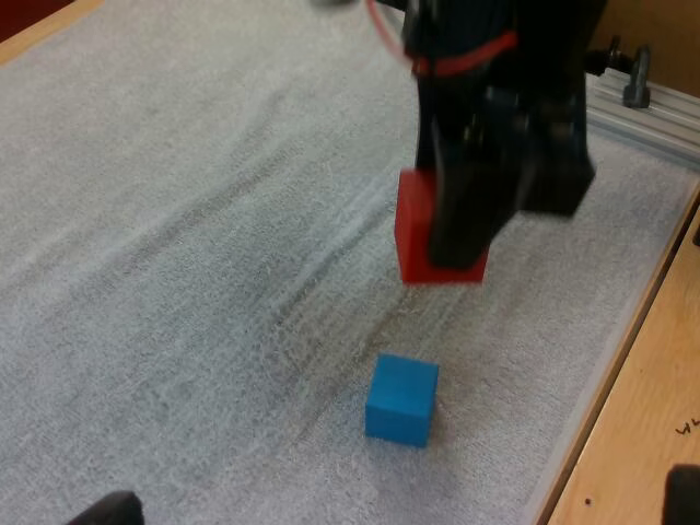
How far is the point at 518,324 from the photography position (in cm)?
53.1

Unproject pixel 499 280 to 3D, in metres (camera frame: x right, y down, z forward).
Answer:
(0.114, 0.005, 0.560)

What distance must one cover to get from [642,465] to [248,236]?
1.173 ft

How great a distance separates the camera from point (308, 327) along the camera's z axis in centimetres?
52.5

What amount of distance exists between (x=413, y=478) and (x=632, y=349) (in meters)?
0.199

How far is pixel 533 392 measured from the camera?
19.31 inches

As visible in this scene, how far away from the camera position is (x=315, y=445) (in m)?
0.461

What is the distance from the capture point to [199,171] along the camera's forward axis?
0.641 meters

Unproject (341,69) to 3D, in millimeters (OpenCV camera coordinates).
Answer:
(-25, -234, 763)

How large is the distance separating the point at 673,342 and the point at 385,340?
220 mm

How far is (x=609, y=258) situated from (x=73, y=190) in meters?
0.484

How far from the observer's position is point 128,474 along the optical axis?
0.443 m

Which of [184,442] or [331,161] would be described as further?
[331,161]

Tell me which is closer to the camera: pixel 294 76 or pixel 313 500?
pixel 313 500

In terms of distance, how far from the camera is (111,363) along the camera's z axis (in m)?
0.498

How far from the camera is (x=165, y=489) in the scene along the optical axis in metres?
0.437

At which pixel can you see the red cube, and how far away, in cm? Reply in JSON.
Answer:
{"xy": [422, 235], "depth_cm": 33.4}

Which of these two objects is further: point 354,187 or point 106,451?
point 354,187

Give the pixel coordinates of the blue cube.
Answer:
(401, 399)
